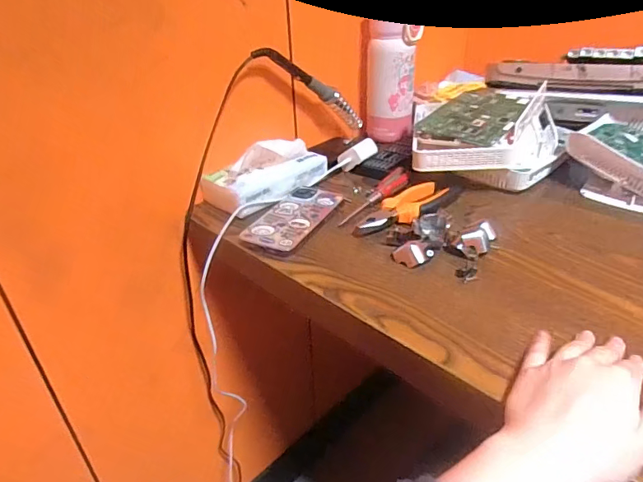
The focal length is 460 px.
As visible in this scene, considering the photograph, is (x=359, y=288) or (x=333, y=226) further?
(x=333, y=226)

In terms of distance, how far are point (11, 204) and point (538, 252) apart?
0.517 metres

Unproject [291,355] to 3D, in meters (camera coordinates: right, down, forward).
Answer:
(-0.057, 0.214, 0.853)

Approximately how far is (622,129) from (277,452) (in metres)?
0.828

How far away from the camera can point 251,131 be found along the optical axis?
608 millimetres

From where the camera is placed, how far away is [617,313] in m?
0.399

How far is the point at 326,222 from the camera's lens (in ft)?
1.731

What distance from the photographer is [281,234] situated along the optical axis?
1.656ft

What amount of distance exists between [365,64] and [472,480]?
23.36 inches

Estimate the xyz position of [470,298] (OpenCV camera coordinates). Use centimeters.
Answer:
(13.3, 5.2, 42.2)

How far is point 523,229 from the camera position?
511mm

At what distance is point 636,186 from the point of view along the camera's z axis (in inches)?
20.94

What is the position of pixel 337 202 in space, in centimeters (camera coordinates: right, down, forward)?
(2.0, -4.7, 56.7)

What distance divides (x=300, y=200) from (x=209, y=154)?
0.419 ft

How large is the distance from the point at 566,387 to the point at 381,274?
19.8 cm

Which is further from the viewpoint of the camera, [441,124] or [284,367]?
[284,367]

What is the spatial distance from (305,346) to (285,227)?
0.428 meters

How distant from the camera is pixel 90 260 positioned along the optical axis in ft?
1.677

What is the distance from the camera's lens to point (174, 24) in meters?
0.474

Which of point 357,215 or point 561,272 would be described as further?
point 357,215

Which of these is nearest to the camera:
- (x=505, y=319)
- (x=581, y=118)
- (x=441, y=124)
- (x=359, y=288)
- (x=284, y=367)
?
(x=505, y=319)

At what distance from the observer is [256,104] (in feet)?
1.944

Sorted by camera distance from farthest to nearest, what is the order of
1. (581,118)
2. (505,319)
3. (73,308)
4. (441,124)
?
(581,118)
(441,124)
(73,308)
(505,319)
